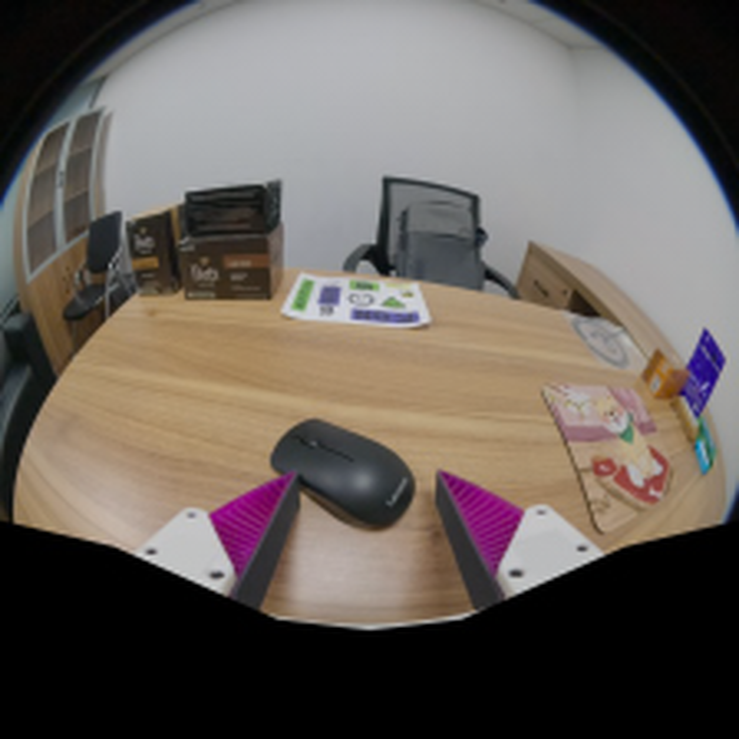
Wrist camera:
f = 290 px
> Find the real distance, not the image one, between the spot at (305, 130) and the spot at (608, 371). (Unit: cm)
155.4 centimetres
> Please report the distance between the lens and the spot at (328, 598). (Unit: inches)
5.3 inches
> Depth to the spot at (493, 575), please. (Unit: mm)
65 millimetres
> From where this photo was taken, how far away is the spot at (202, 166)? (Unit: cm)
108.9 centimetres
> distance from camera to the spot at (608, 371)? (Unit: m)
0.369 metres
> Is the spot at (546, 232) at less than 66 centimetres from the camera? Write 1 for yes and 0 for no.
0
